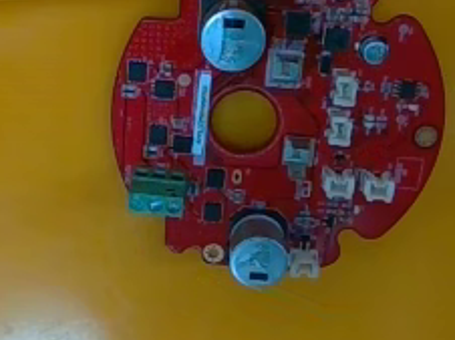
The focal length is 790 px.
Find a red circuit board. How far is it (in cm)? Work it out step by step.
Position in the image: (391, 137)
Edge pixels: (111, 121), (443, 121)
Span in the image = 443 - 111 = 332 px
Real span: about 9.4 cm
Depth = focal length * real span / span in the image = 790 * 9.4 / 332 = 22.4 cm
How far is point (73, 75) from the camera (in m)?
0.220
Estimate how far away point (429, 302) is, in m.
0.257
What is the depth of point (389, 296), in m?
0.254
